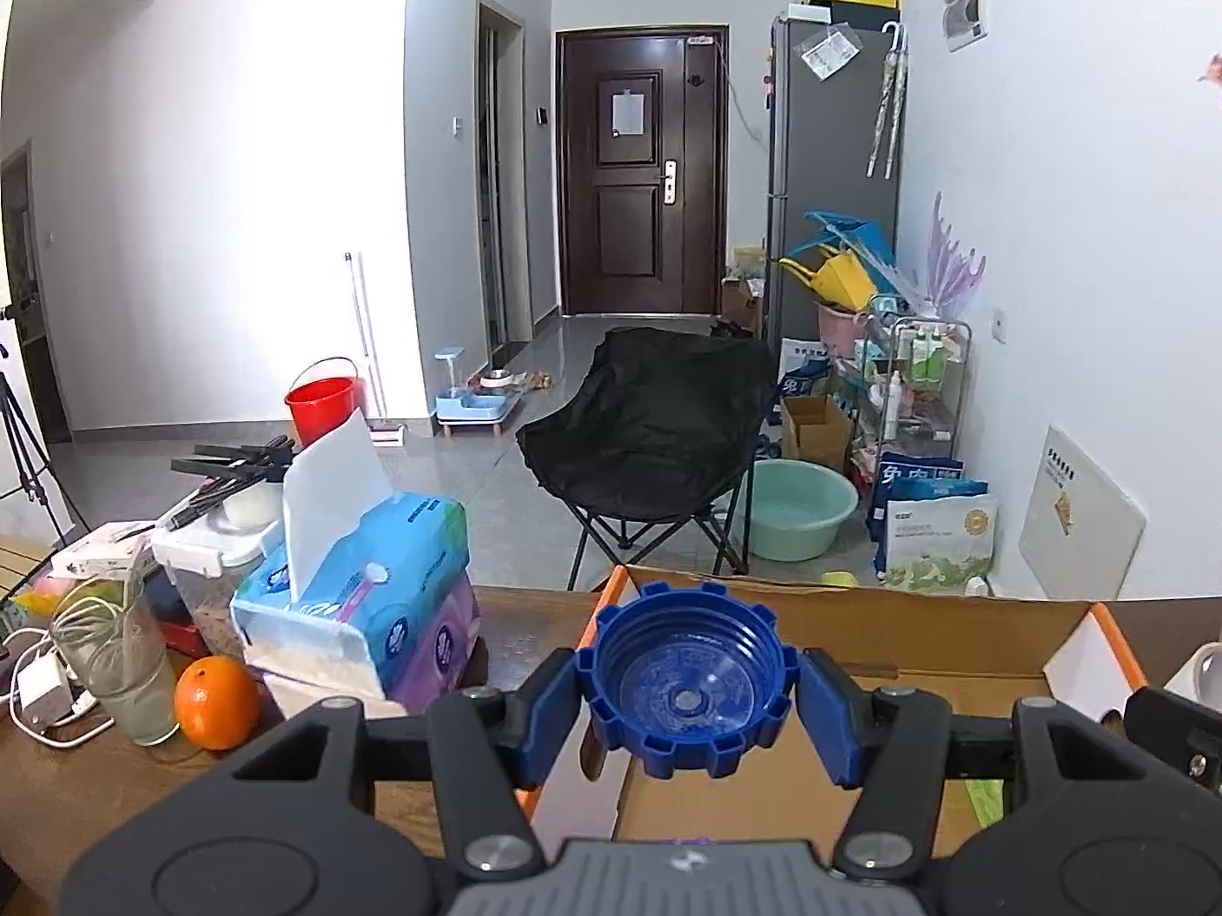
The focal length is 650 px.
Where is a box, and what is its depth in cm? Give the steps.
Pixel: (817, 431)
Edge pixels: (782, 434), (851, 434)
Span in pixels = 851 - 782 = 69 px
True span ~ 22.9 cm
Distance = focal length * true span / span in pixels = 650 * 22.9 / 69 = 215.7 cm
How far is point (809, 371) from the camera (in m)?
2.573
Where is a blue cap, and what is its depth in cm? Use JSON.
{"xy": [687, 678], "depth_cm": 15.8}
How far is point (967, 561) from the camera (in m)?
1.567
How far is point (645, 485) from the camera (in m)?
1.424
